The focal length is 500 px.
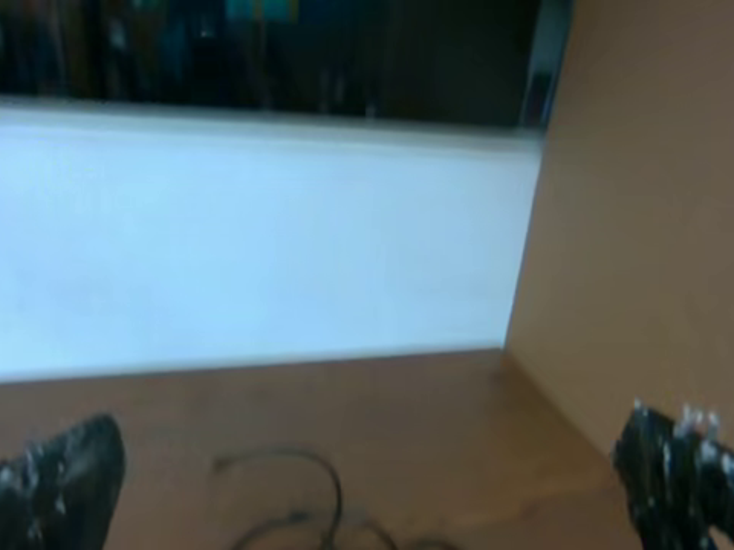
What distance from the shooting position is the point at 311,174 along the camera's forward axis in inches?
27.82

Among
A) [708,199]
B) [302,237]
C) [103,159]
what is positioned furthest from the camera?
[302,237]

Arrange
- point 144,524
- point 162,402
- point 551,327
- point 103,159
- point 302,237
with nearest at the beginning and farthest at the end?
point 144,524
point 103,159
point 162,402
point 302,237
point 551,327

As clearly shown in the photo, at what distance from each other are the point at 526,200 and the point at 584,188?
117 millimetres

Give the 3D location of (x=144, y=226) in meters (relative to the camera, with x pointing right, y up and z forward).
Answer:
(-0.304, 0.066, 0.671)

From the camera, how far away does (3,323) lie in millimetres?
674

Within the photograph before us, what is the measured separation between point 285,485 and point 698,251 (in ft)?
1.794

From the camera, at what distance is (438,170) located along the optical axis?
0.762 m

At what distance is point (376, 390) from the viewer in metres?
0.749

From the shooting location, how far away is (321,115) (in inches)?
29.60

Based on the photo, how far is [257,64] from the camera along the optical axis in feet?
2.317

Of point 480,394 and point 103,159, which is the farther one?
point 480,394

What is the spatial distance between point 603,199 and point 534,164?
0.480ft

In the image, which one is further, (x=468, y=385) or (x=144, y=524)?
(x=468, y=385)

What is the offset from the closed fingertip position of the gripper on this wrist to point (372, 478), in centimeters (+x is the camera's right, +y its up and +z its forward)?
(0.8, -21.3, 50.6)

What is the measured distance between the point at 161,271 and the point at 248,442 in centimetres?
27.3

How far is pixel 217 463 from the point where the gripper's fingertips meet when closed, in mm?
567

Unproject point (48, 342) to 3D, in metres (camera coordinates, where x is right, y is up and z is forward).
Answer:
(-0.459, -0.098, 0.704)

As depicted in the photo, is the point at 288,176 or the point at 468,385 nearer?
the point at 288,176

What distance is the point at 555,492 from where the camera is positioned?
61.2 centimetres

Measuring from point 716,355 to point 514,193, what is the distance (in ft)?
1.242

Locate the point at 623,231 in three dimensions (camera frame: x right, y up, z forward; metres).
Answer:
(0.343, 0.059, 0.666)

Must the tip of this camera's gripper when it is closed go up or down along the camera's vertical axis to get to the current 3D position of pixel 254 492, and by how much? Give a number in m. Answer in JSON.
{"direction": "down", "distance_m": 0.215}

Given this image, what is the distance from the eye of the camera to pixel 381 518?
553mm

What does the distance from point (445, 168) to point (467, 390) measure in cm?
34.4

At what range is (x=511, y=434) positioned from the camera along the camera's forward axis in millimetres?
696

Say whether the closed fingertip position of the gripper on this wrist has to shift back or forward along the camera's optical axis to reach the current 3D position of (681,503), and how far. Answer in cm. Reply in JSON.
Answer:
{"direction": "back", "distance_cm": 2.2}
